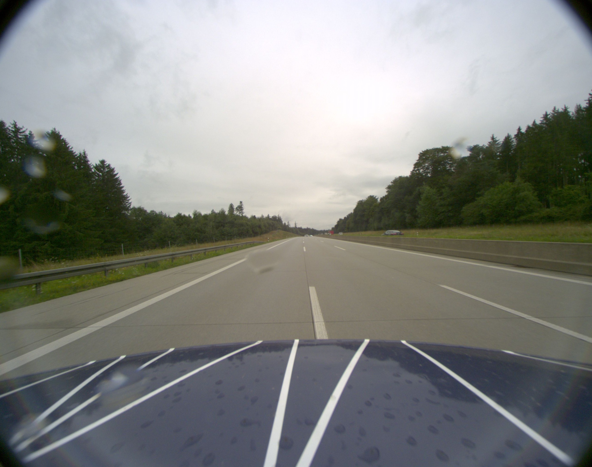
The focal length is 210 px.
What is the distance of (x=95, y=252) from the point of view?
144 ft

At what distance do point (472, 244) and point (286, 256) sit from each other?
10.8 metres

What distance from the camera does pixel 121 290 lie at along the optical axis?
22.5 ft

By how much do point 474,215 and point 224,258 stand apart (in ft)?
196

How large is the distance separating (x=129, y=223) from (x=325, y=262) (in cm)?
6685

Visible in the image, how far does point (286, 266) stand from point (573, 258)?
10318 mm

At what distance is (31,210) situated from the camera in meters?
35.2

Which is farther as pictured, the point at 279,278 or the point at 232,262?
the point at 232,262

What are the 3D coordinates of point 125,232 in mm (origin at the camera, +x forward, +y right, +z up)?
(57318, -47355, 783)

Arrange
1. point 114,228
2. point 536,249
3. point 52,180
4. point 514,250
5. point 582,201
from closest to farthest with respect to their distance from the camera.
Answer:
point 536,249
point 514,250
point 582,201
point 52,180
point 114,228

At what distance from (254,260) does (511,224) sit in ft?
178

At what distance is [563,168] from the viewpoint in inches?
1885

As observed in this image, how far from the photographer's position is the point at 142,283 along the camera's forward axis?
25.5ft

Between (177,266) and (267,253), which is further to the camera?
(267,253)

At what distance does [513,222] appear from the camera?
4166cm

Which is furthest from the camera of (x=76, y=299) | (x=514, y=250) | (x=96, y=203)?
(x=96, y=203)

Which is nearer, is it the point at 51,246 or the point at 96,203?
the point at 51,246

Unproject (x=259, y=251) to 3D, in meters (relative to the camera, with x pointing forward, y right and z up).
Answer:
(20.84, -3.75, -1.54)

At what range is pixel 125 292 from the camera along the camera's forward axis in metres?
6.62

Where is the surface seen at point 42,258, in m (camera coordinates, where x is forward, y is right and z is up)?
(34.50, -42.29, -3.68)

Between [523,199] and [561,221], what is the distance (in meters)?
6.81

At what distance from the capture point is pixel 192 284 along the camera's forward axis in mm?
7332

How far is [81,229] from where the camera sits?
41017mm
